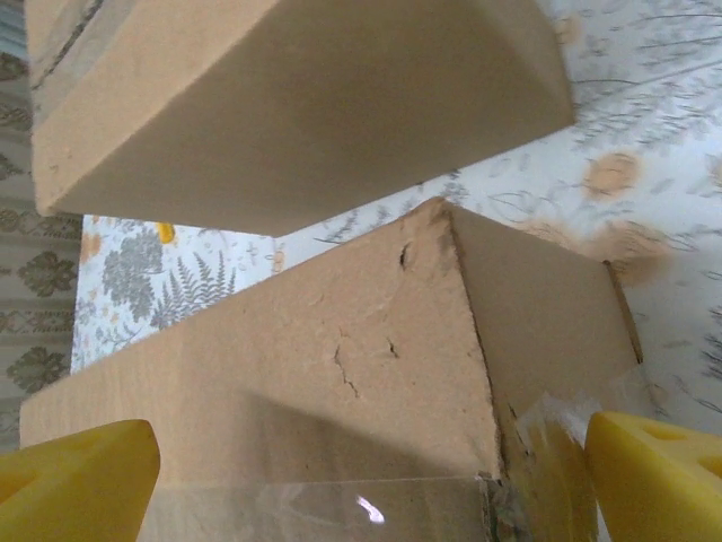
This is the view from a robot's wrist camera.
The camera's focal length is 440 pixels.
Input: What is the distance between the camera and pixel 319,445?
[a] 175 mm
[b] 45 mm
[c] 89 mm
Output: c
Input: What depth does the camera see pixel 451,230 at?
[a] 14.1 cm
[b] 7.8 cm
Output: b
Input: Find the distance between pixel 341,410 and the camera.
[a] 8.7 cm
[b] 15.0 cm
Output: a
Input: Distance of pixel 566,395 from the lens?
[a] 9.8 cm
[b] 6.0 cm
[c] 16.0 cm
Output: a
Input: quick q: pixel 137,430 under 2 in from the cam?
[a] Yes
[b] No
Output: b
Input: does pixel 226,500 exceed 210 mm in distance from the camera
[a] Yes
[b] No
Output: b
